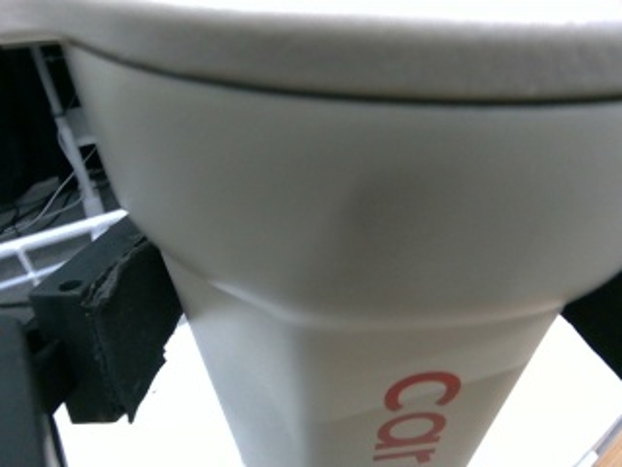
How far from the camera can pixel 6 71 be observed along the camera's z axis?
5.335 ft

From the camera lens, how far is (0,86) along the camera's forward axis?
1.63 metres

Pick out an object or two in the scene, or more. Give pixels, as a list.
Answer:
- cup [368, 222]

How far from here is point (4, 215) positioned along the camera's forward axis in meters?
1.76

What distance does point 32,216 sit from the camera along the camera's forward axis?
175.3 cm

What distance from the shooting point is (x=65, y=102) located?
5.311 ft

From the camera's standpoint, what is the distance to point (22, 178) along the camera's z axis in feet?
5.93
